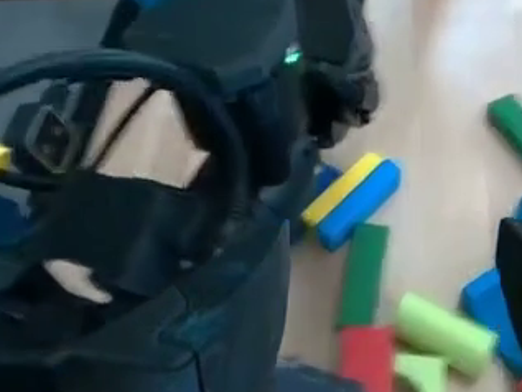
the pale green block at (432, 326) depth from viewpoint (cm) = 32.0
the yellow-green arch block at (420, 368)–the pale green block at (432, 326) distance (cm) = 2.6
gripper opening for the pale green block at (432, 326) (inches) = 1.0
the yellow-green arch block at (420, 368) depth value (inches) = 12.0
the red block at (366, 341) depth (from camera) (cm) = 31.6
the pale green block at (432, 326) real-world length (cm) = 6.0
